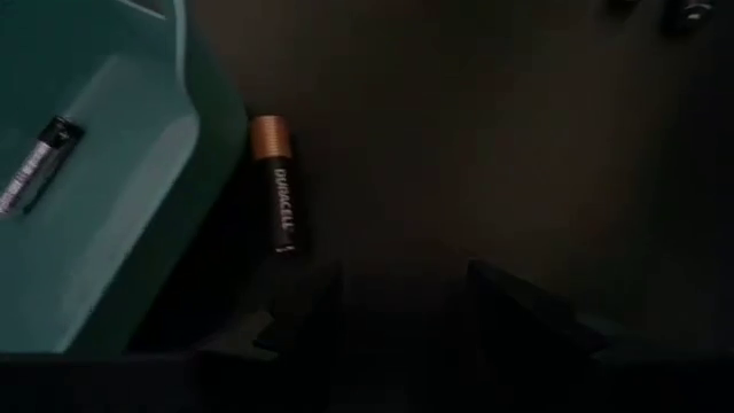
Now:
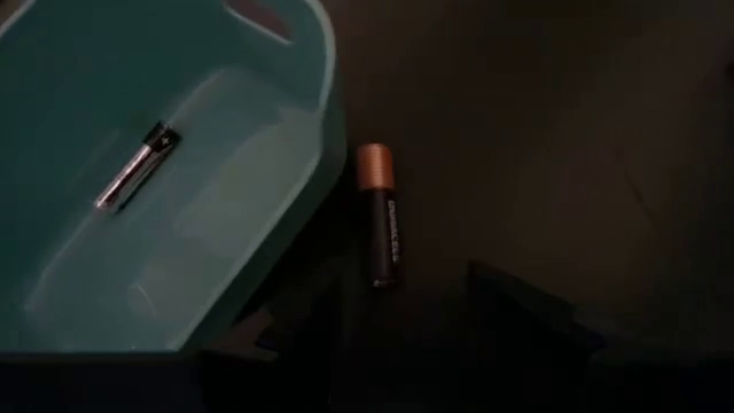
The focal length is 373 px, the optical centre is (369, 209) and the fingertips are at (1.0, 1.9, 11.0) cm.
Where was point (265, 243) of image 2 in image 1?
[152, 218]
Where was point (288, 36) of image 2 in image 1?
[160, 10]
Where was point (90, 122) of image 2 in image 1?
out of view
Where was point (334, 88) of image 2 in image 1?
[191, 46]
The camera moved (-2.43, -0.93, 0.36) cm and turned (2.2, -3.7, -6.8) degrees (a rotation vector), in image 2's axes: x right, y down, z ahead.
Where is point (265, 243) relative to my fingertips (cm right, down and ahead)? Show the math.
Match in image 1: (152, 218)
Lens distortion: small
Without the rotation = (152, 218) rotated by (-2.2, 3.7, 6.8) degrees = (183, 208)
Parallax in x = 183 - 265 = -82 px
Pixels from centre = 183 - 369 = -186 px
Depth = (focal length * move right - pixels from centre * move ahead) / parallax = (373 * (-2.43) - (-186) * 0.36) / (-82) = (-906.39 - (-66.96)) / (-82) = -839.43 / (-82) = 10.2 cm
Right of the camera = (x - centre x) * depth / focal length = (265 - 369) * 10.2 / 373 = -2.8 cm
Down from the camera = (y - centre y) * depth / focal length = (243 - 209) * 10.2 / 373 = 0.9 cm
Offset = (right, down, depth) - fingertips = (-2.8, 0.9, 10.2) - (1.0, 1.9, 11.0) = (-3.8, -1.0, -0.8) cm
Between the fingers? maybe
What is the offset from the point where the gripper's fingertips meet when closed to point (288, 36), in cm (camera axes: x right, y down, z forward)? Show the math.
Match in image 1: (160, 10)
Lens distortion: small
Without the rotation = (160, 10) rotated by (-2.2, 3.7, 6.8) degrees = (217, 13)
Parallax in x = 217 - 288 = -71 px
Pixels from centre = 217 - 369 = -152 px
Depth = (focal length * move right - pixels from centre * move ahead) / parallax = (373 * (-2.43) - (-152) * 0.36) / (-71) = (-906.39 - (-54.72)) / (-71) = -851.67 / (-71) = 12.0 cm
Right of the camera = (x - centre x) * depth / focal length = (288 - 369) * 12.0 / 373 = -2.6 cm
Down from the camera = (y - centre y) * depth / focal length = (36 - 209) * 12.0 / 373 = -5.6 cm
Offset = (right, down, depth) - fingertips = (-2.6, -5.6, 12.0) - (1.0, 1.9, 11.0) = (-3.6, -7.5, 1.0) cm
Between the fingers? no
